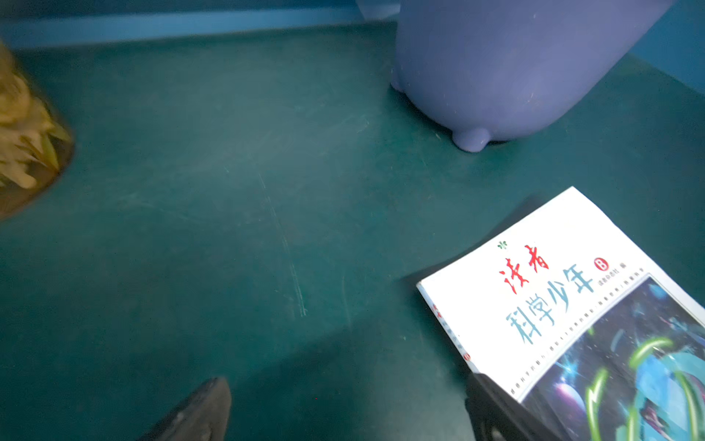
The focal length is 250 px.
tool tip to the book, distance please Answer: approximately 15.6 centimeters
